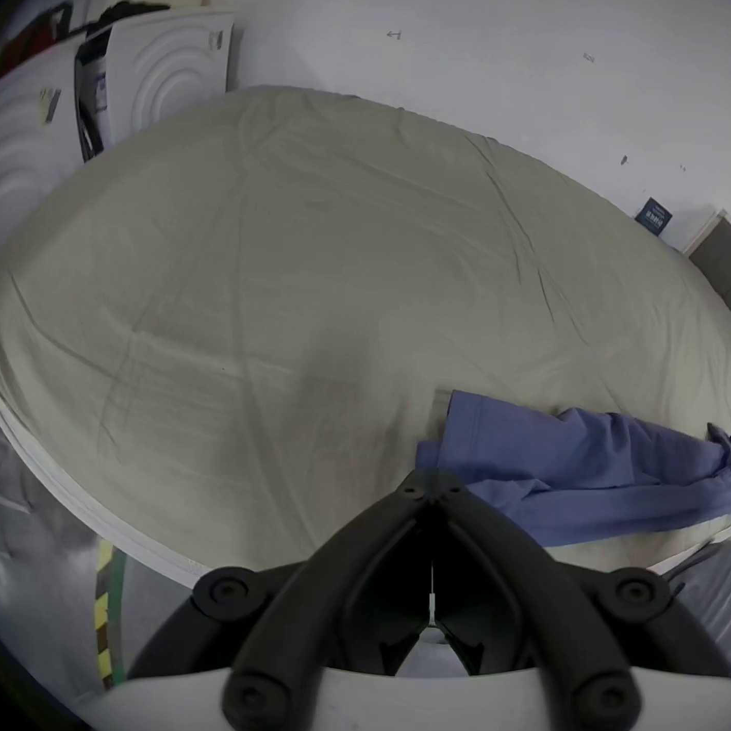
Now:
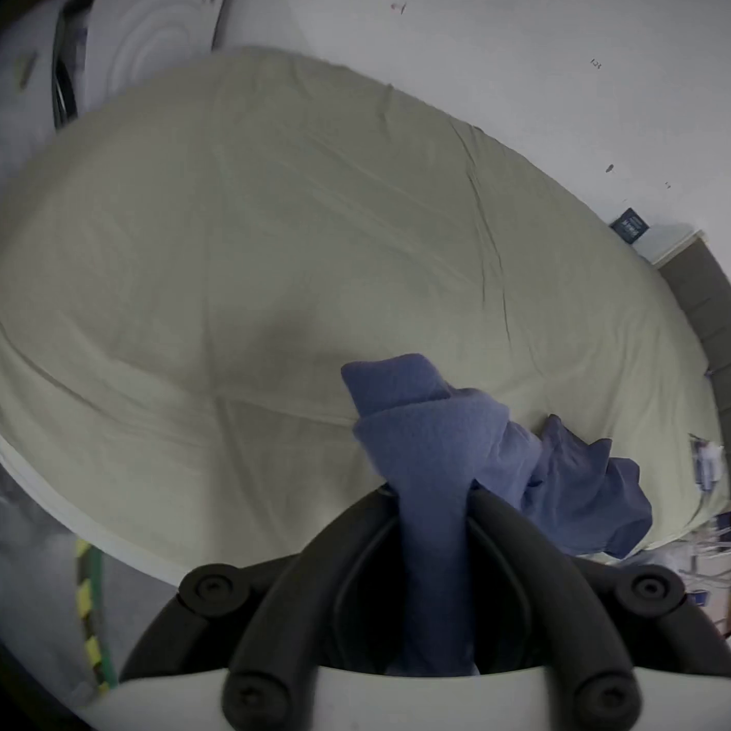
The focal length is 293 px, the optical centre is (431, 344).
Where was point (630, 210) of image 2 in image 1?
[651, 200]
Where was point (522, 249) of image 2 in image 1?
[551, 234]
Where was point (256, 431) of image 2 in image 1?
[283, 399]
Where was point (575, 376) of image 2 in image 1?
[623, 350]
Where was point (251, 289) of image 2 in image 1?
[282, 268]
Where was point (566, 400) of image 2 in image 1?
[618, 375]
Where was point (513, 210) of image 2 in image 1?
[536, 202]
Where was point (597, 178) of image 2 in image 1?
[614, 171]
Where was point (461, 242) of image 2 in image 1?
[489, 227]
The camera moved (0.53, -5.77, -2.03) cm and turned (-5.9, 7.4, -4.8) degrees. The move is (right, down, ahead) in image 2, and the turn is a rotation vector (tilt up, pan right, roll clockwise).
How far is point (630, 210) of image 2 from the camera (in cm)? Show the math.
Match in image 1: (651, 200)
Lens distortion: too large to triangulate
Depth ≈ 104.8 cm
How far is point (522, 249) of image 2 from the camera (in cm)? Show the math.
Match in image 1: (551, 234)
Lens distortion: too large to triangulate
Depth ≈ 49.6 cm
